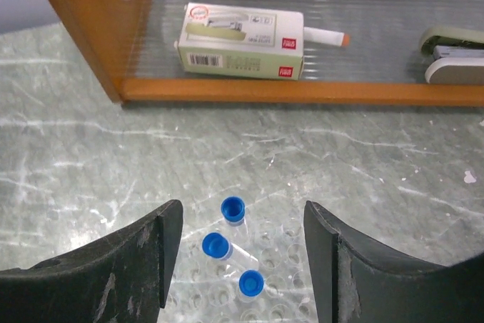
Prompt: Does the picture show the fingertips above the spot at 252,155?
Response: No.

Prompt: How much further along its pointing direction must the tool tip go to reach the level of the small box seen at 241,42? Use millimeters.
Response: 180 mm along the approach axis.

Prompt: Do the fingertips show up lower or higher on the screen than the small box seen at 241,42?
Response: In the image, the fingertips appear lower than the small box seen at 241,42.

